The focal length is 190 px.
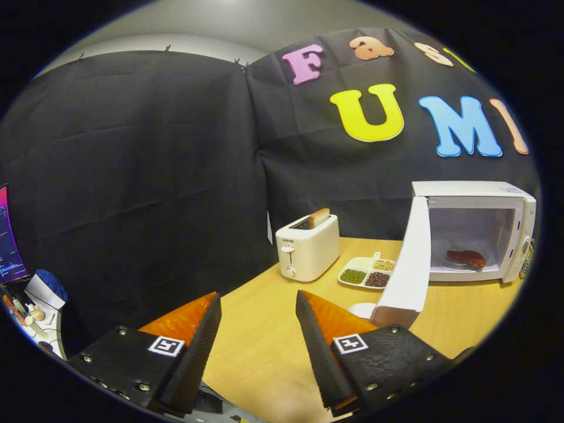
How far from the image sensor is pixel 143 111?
0.50 metres

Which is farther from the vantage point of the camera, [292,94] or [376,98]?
[292,94]

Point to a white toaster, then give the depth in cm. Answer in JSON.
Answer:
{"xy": [306, 249], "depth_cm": 45.8}

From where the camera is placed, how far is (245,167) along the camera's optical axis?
88.0cm

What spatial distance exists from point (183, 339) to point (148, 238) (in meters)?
0.66

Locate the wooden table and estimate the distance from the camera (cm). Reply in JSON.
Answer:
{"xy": [265, 329], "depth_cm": 32.8}

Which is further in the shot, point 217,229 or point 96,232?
point 217,229

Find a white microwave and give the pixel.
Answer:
[470, 194]

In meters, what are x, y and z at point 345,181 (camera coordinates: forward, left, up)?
(0.780, -0.273, 0.148)

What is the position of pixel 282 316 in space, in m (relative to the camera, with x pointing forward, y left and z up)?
(0.364, -0.008, -0.265)

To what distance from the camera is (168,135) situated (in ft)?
1.97

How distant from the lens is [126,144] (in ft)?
1.57

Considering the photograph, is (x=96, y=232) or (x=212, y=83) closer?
(x=96, y=232)

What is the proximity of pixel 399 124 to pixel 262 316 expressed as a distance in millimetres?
870

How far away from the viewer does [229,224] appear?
0.82 meters

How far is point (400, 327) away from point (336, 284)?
43.0 centimetres

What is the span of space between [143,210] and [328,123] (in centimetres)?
85.2

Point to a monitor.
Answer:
(0, 235)

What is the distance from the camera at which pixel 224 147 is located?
0.79 m

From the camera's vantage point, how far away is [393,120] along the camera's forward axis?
0.59 metres

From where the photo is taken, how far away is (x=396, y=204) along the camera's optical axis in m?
0.67
